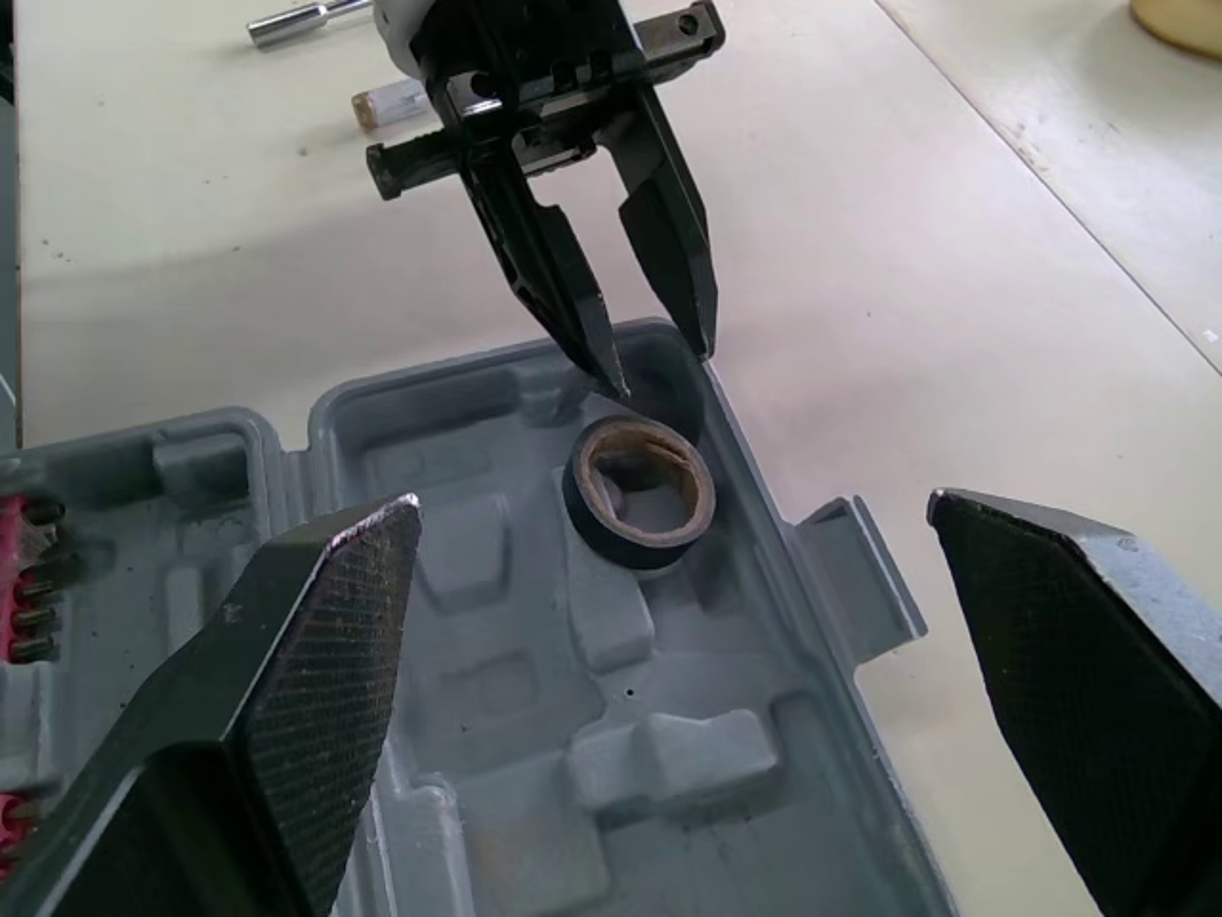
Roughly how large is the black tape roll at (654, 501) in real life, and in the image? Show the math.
Physical size ≈ 4.2 cm
Endpoints: (570, 459), (706, 527)
Size in the image = √((706 - 570)² + (527 - 459)²) = 152 px
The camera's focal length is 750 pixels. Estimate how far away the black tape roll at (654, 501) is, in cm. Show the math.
Distance from the camera = focal length · physical size / size in the image = 750 · 4.2 / 152 = 20.7 cm
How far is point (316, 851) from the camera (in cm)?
6.7
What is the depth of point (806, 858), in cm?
17.8
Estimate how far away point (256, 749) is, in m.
0.06
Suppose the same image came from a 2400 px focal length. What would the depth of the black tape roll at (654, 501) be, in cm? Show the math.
Distance from the camera = focal length · physical size / size in the image = 2400 · 4.2 / 152 = 66.3 cm
